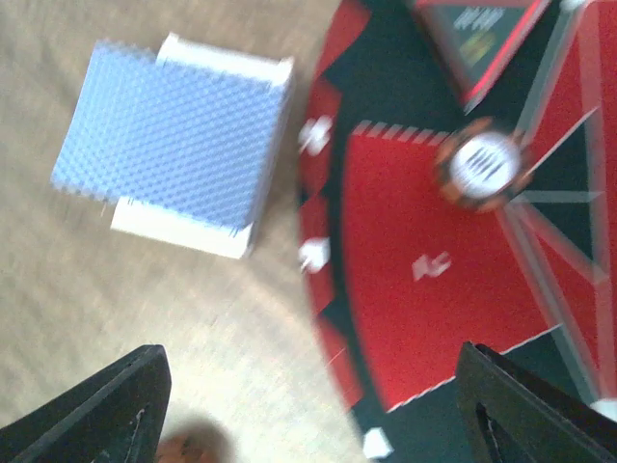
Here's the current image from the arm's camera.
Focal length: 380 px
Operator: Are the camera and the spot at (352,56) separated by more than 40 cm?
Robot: nope
